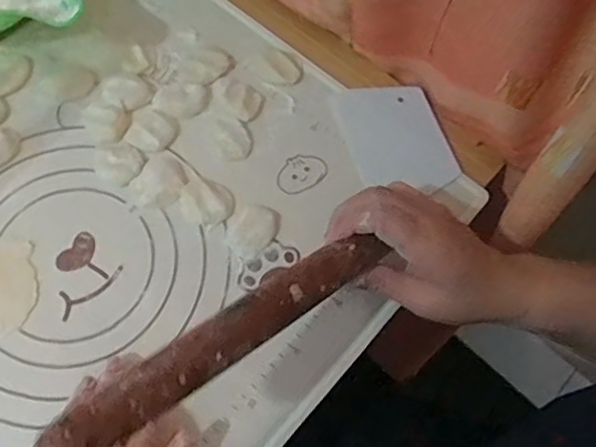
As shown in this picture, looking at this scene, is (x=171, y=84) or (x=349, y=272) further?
(x=171, y=84)

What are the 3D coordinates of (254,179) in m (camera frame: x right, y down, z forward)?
(-0.035, -0.035, 0.473)

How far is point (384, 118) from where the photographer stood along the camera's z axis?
512 millimetres

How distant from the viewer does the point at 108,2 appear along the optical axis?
53.9 centimetres

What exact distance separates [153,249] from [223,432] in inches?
5.63

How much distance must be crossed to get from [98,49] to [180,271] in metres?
0.22

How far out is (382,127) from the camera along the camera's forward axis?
0.51 metres

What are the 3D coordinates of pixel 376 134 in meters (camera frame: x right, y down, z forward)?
(0.066, -0.075, 0.505)

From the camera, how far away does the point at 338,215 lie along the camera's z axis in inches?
15.38

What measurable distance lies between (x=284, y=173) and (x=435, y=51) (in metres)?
0.16

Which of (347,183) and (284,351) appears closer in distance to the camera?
(284,351)

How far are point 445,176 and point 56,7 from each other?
33.9cm

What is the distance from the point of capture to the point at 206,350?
0.30 m

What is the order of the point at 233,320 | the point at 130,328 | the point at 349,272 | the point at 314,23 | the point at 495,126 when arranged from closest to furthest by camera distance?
1. the point at 233,320
2. the point at 349,272
3. the point at 130,328
4. the point at 495,126
5. the point at 314,23

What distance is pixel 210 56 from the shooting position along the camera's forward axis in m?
0.52

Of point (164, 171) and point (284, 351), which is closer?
point (284, 351)

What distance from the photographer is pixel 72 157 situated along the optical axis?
0.47 m

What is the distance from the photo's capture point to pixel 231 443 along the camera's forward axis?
0.39 metres

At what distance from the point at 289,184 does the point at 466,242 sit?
0.485 ft

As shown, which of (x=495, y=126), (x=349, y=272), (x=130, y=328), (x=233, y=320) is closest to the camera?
(x=233, y=320)

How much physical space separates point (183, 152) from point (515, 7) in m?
0.26

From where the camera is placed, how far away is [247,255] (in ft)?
1.47

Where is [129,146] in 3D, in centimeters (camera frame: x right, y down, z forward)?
(-13.6, -6.2, 47.3)
